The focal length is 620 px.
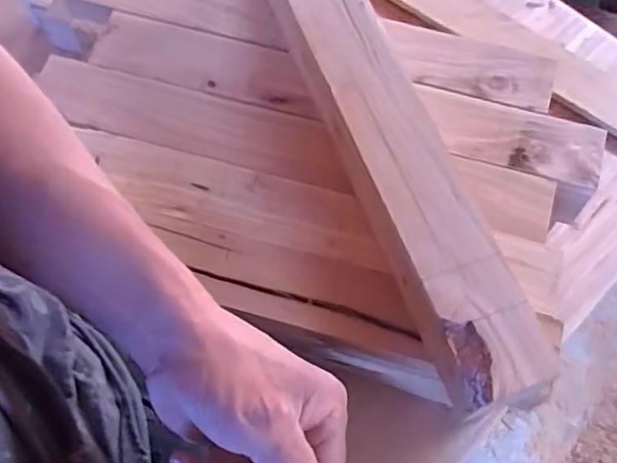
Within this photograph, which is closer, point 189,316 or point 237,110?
point 189,316

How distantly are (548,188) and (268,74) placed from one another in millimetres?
247

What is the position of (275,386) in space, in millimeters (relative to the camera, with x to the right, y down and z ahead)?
(-15, 74, 286)

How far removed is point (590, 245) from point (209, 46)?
401 mm

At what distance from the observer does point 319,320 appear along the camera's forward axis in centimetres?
44.7

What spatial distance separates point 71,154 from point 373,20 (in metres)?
0.272

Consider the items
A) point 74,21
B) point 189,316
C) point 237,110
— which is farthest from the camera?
point 74,21

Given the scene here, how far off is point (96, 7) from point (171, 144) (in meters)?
0.163

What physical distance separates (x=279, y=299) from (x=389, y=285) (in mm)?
82

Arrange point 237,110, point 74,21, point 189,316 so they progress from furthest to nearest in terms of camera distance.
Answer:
point 74,21 → point 237,110 → point 189,316

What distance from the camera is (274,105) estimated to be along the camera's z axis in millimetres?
535

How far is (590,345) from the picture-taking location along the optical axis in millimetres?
1064

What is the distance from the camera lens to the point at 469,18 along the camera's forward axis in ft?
2.435

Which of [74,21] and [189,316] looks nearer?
[189,316]

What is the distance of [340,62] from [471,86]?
0.414 ft

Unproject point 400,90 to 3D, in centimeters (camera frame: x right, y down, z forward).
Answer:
(6.8, -9.7, 46.9)

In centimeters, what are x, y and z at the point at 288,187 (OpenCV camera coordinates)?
(-1.4, -3.0, 49.8)

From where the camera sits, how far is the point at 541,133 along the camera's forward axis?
0.522 m

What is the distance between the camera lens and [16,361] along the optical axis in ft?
1.120

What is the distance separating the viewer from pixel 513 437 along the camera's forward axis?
0.992m

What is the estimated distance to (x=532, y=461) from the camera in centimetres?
99.1

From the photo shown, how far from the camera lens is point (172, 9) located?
593 mm
